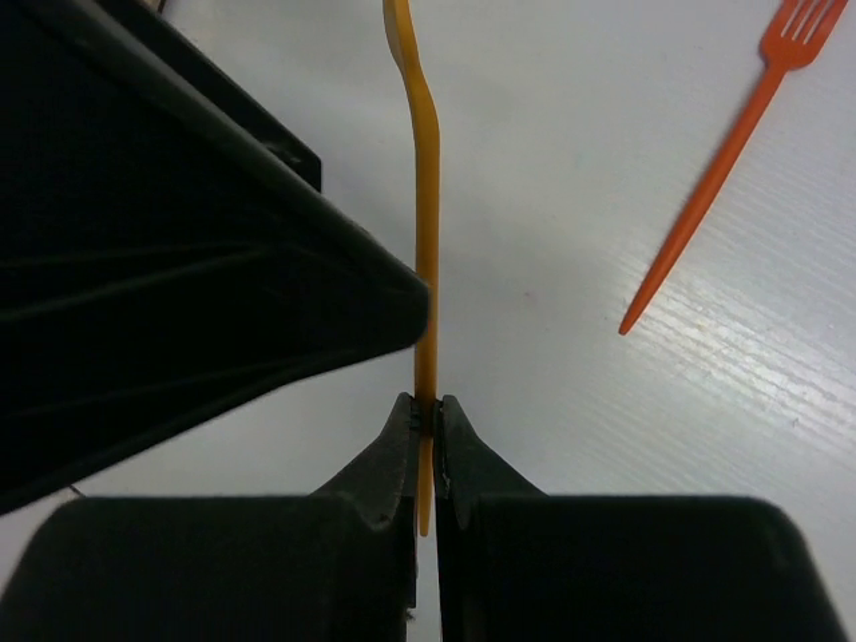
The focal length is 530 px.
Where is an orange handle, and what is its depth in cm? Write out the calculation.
Pixel: (717, 173)
Opposite edges: (621, 333), (780, 67)
Size in pixels = sqrt((780 - 621)^2 + (333 - 67)^2) = 310 px
True size: about 13.1 cm
Distance from the camera = focal length * true size / size in pixels = 530 * 13.1 / 310 = 22.4 cm
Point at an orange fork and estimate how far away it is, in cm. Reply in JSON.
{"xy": [797, 32], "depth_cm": 21.9}
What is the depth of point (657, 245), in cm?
24.0
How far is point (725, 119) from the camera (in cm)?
22.9
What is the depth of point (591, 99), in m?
0.245
